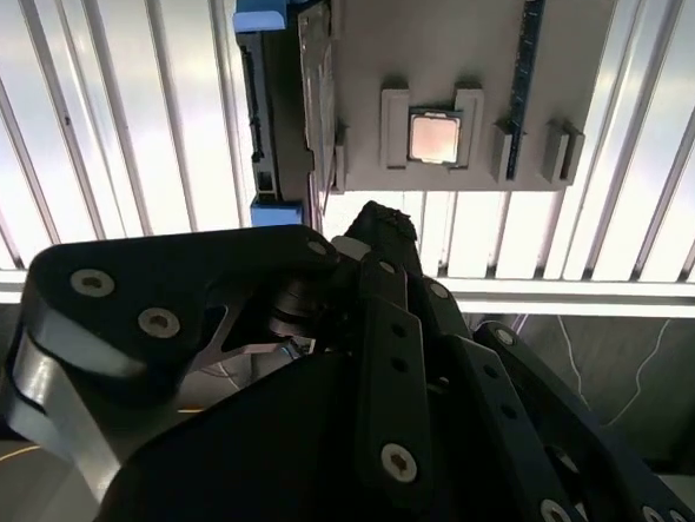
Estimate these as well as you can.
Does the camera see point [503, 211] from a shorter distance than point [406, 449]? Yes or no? no
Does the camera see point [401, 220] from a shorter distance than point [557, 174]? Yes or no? yes
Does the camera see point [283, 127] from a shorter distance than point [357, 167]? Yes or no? yes
